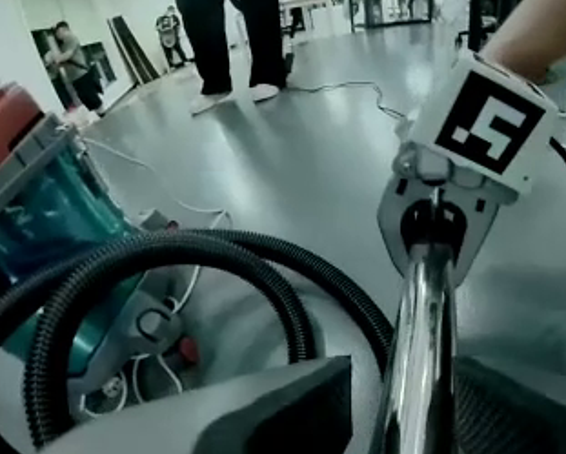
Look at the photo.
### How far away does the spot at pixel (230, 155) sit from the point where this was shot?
Depth: 94.4 cm.

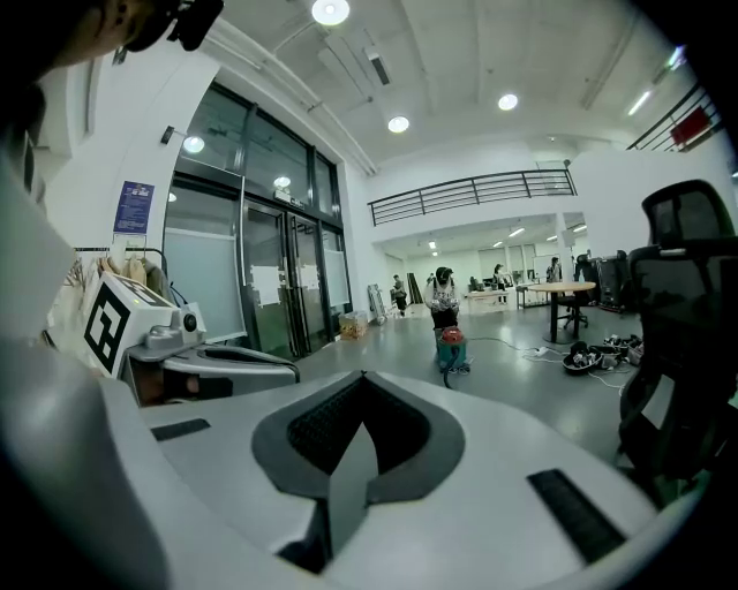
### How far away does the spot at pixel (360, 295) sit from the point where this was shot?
Depth: 425.1 cm.

